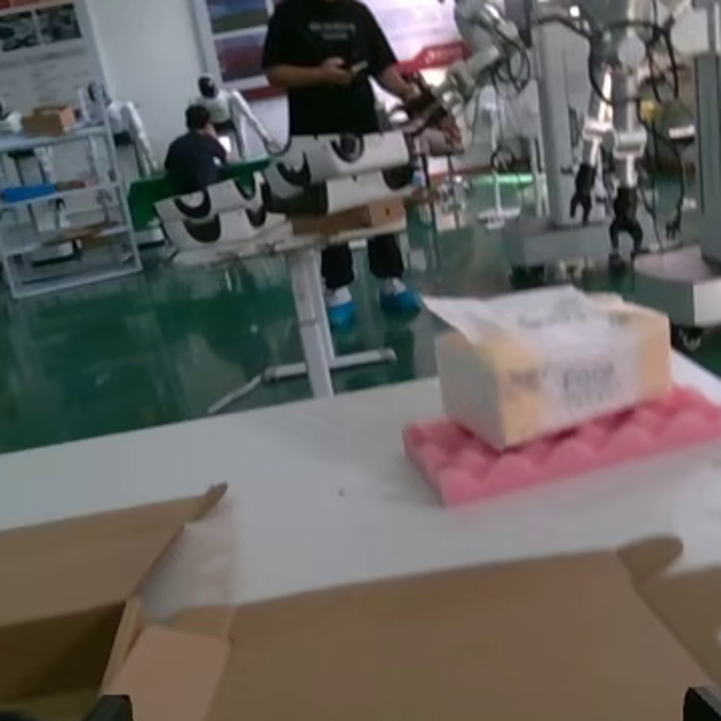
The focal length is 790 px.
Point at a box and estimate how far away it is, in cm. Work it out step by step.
Location: (535, 362)
Edges: (440, 375), (668, 357)
Size in the image = sqrt((668 - 440)^2 + (375 - 357)^2) = 229 px
True size ≈ 17.5 cm
Depth = focal length * true size / size in the image = 790 * 17.5 / 229 = 60.4 cm
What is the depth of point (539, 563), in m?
0.470
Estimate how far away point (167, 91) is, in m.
6.487
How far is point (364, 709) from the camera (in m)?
0.355
